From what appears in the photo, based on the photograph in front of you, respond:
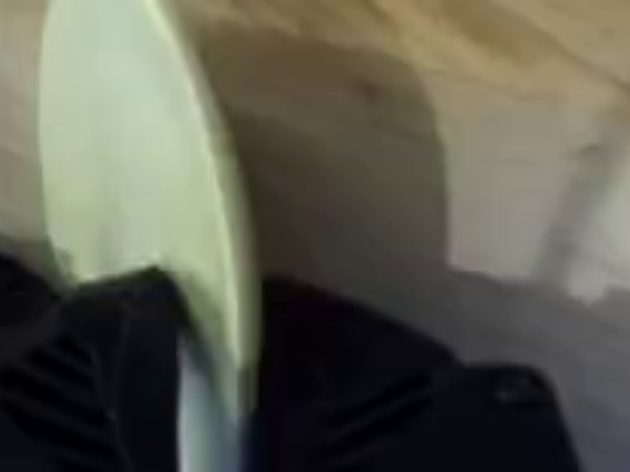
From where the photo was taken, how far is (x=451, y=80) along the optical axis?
0.674 feet

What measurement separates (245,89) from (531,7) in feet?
0.207

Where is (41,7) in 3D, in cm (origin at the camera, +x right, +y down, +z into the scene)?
(-6.6, -5.5, 26.3)

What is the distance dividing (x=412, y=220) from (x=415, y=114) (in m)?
0.020

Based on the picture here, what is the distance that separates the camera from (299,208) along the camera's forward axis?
22.6 centimetres

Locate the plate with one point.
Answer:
[132,126]

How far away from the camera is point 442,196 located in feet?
0.686

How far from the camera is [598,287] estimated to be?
195 mm

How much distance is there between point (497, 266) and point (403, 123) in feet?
0.105

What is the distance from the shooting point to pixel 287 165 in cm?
22.7

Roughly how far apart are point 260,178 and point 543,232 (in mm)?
62

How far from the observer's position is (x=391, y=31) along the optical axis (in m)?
0.212

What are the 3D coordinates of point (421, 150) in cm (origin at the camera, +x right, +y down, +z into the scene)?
(1.9, -1.6, 21.0)

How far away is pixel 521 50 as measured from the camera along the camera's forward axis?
0.198 metres

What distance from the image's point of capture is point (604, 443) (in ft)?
0.646
